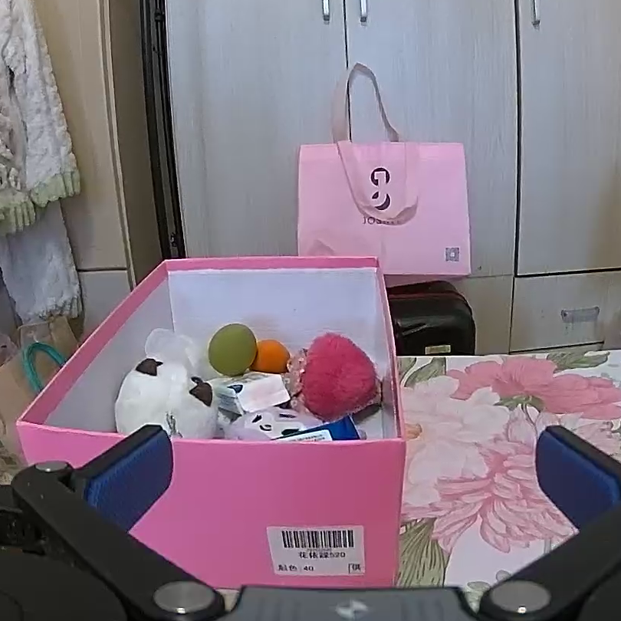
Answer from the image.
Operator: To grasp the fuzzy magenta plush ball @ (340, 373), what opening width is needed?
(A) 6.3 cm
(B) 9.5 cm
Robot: (A) 6.3 cm
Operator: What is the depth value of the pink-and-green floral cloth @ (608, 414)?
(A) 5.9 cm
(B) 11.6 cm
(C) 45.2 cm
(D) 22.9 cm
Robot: (C) 45.2 cm
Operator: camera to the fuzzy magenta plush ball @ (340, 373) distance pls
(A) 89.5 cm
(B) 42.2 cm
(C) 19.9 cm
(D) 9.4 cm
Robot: (B) 42.2 cm
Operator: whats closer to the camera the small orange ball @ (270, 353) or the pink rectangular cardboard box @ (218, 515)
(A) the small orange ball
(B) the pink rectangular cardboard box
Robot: (B) the pink rectangular cardboard box
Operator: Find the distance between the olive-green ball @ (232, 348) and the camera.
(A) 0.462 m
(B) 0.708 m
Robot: (A) 0.462 m
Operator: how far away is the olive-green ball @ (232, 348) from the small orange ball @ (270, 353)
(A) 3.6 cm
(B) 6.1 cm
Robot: (A) 3.6 cm
